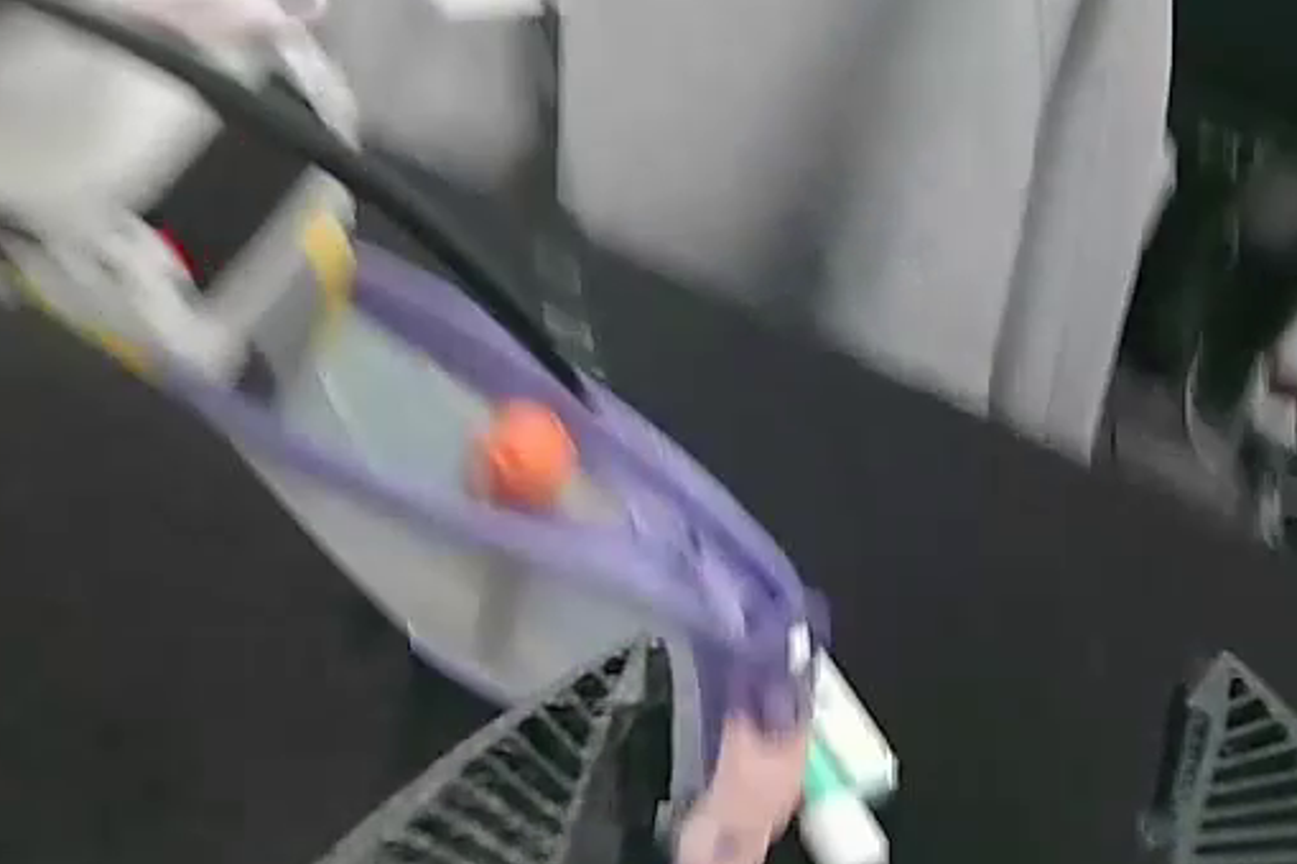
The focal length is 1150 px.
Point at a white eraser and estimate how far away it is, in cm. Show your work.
Location: (839, 832)
Endpoints: (814, 858), (879, 823)
Apparent span = sqrt((879 - 814)**2 + (858 - 823)**2) = 74 px
Real span ~ 2.3 cm
Depth = focal length * real span / apparent span = 1150 * 2.3 / 74 = 35.7 cm
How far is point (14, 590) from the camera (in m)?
0.352
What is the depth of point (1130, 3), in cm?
55.2
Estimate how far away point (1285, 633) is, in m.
0.440
